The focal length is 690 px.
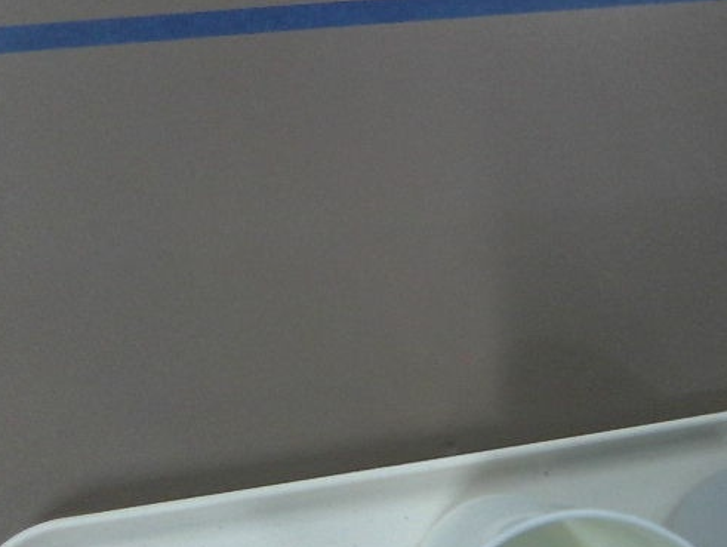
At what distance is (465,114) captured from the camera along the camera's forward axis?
0.252 metres

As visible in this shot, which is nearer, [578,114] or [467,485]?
[467,485]

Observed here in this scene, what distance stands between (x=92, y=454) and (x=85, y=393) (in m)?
0.020

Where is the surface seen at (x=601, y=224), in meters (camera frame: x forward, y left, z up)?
(0.248, -0.087, 0.018)

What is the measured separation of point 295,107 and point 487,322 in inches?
4.06

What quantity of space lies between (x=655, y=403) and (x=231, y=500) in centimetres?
14.9

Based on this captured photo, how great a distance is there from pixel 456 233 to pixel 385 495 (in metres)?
0.094

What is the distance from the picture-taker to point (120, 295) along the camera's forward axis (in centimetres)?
23.8

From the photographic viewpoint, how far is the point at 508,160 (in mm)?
250

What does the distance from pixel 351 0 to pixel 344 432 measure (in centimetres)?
15.6

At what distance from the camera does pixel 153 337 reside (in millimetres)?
236

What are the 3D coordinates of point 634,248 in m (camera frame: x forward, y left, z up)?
(0.247, -0.098, 0.009)

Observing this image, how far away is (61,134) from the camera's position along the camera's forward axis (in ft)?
0.805

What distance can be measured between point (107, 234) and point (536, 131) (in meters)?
0.157

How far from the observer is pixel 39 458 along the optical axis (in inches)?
8.99

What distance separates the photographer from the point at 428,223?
24.6 cm

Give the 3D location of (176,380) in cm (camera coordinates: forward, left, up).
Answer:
(23.4, 6.3, -3.6)

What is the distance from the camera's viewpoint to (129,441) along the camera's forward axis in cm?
23.0

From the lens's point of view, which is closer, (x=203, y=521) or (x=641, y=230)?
(x=203, y=521)

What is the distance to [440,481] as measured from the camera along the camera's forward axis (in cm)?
22.8
